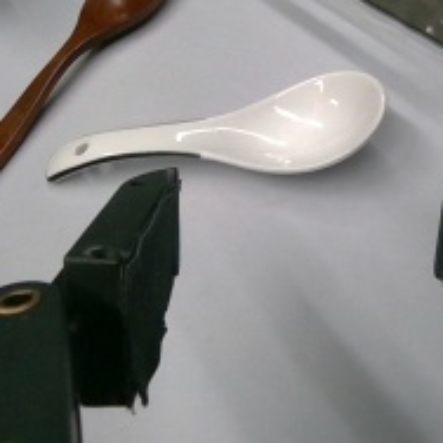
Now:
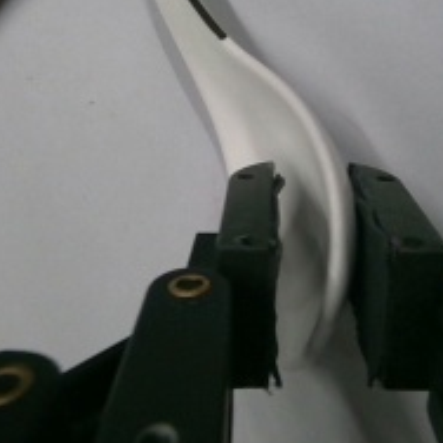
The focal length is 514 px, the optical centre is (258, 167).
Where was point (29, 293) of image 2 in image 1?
hidden
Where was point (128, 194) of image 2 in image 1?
hidden
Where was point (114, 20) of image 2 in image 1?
[131, 102]
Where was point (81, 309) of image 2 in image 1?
hidden
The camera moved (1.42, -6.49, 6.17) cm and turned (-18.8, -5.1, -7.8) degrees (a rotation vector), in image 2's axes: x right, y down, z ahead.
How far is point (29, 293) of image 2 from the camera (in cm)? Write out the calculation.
Same point in image 1: hidden, so can't triangulate
Estimated depth ≈ 12.3 cm
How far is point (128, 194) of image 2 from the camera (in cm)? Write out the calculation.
Same point in image 1: hidden, so can't triangulate
Estimated depth ≈ 12.7 cm
